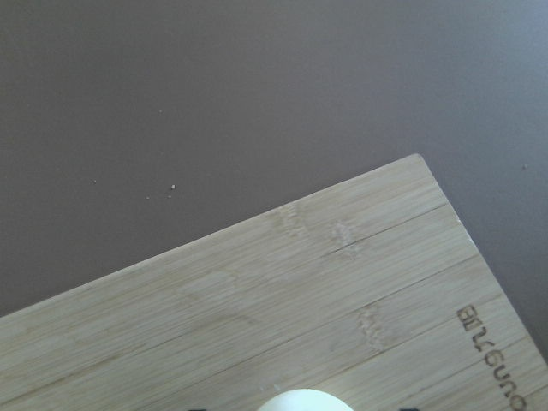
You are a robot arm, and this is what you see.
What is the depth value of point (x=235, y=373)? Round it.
Close to 19 cm.
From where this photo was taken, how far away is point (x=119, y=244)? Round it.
It's 22 cm away.
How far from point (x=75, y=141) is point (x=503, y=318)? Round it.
Close to 26 cm.
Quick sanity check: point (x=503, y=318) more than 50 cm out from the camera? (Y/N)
N
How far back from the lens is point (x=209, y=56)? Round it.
It's about 26 cm away.
